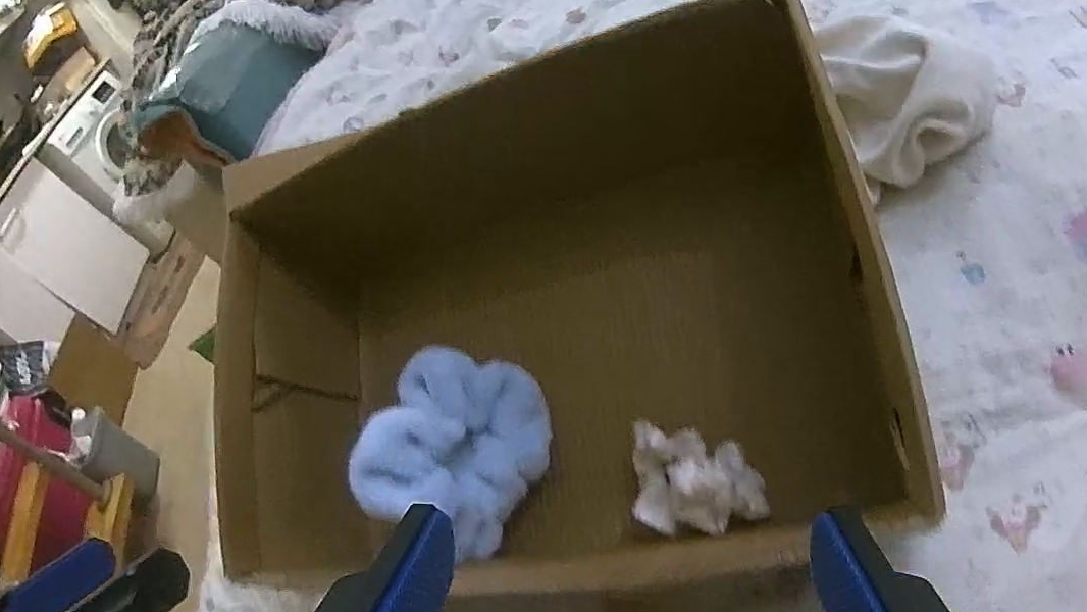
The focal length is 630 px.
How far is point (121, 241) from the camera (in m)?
2.059
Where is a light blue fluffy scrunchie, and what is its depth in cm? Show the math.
Pixel: (463, 442)
Opposite edges: (386, 409), (528, 486)
Span in the image = sqrt((528 - 386)**2 + (486 - 409)**2) = 162 px
Actual span ~ 6.9 cm
Distance = focal length * actual span / span in the image = 630 * 6.9 / 162 = 26.8 cm
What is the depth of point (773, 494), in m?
0.247
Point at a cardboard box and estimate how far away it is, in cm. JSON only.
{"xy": [638, 216], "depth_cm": 30.1}
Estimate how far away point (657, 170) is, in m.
0.299
